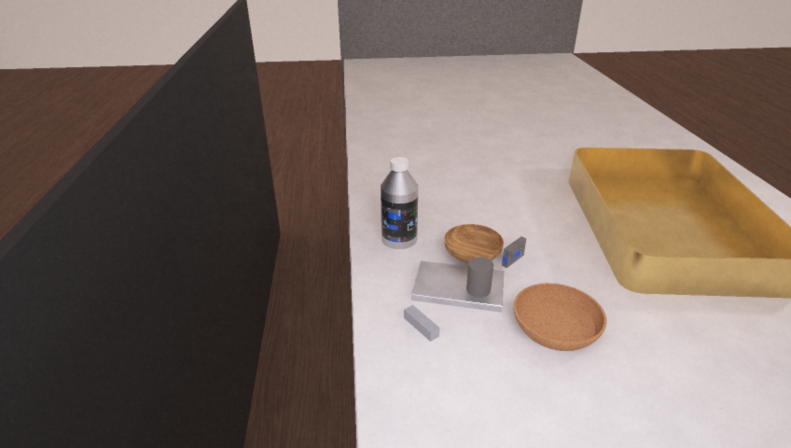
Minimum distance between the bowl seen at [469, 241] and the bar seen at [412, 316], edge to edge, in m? 0.136
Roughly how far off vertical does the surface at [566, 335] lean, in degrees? 90
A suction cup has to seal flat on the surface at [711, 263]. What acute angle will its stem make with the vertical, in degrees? 90
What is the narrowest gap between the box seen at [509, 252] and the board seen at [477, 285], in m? 0.023
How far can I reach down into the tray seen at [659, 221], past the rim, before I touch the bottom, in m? 0.068
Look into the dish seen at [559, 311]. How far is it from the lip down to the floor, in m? 0.021
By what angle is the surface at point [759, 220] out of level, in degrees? 90
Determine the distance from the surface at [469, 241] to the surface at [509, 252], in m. 0.094
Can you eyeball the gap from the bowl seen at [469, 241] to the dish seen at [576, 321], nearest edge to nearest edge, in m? 0.087
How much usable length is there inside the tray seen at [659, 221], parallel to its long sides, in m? 0.396
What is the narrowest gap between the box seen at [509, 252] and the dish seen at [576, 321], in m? 0.079
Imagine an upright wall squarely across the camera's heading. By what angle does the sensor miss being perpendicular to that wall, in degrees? 58
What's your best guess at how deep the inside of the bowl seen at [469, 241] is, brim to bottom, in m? 0.026
